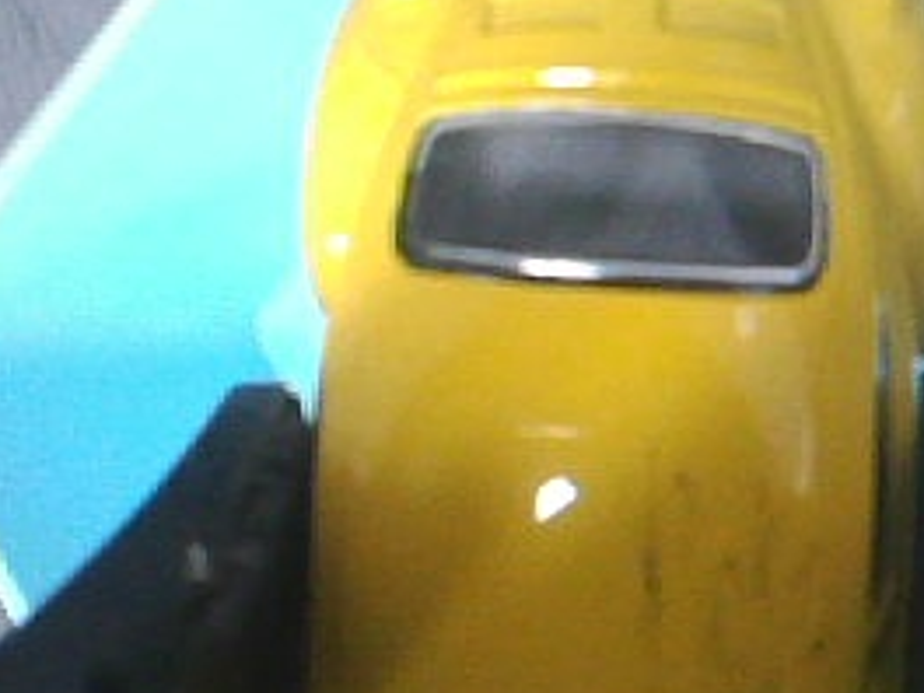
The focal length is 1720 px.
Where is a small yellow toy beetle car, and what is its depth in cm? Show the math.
Pixel: (649, 127)
Endpoints: (318, 411), (916, 428)
Apparent size = √((916 − 318)² + (428 − 411)²) = 598 px
Real size ≈ 3.6 cm
Distance = focal length × real size ÷ apparent size = 1720 × 3.6 ÷ 598 = 10.4 cm
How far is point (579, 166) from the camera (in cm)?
10.3
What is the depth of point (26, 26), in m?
0.490
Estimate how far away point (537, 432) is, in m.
0.098
